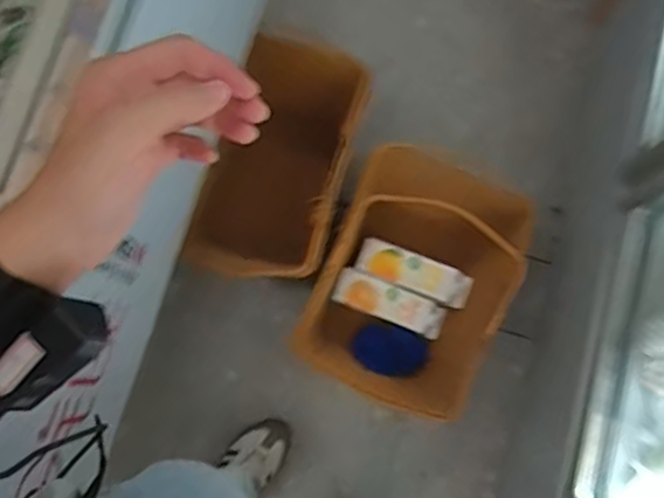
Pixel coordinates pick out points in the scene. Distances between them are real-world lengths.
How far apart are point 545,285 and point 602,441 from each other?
50.3 centimetres

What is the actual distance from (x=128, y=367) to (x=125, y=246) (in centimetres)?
23.7

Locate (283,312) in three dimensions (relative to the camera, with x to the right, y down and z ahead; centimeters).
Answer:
(-10.5, 13.8, 147.9)

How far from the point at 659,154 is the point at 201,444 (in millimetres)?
1036

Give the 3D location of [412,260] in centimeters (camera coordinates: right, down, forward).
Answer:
(16.8, 2.3, 142.8)

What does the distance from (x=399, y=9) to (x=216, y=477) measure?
1304 mm

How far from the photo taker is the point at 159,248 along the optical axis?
3.492ft

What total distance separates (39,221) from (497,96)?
138.6 cm

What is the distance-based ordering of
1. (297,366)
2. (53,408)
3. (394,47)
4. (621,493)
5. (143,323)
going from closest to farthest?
(53,408), (621,493), (143,323), (297,366), (394,47)

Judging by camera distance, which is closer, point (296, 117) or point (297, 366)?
point (296, 117)

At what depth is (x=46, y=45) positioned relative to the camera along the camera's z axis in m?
0.710

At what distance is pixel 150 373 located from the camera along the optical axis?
142.6cm

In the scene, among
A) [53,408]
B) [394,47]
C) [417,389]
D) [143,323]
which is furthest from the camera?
[394,47]

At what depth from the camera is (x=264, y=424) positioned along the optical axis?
4.735 feet

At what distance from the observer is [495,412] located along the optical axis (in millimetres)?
1445

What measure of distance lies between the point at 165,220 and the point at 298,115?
1.406ft

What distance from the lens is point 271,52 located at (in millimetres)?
1290

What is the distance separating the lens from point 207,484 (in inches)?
26.54

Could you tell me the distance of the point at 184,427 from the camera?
1.435 meters

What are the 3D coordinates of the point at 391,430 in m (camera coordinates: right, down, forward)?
(0.131, 0.404, 1.513)

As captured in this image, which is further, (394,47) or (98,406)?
(394,47)

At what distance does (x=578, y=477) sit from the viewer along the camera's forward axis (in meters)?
1.028

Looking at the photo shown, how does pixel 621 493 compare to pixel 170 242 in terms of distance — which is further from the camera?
pixel 170 242
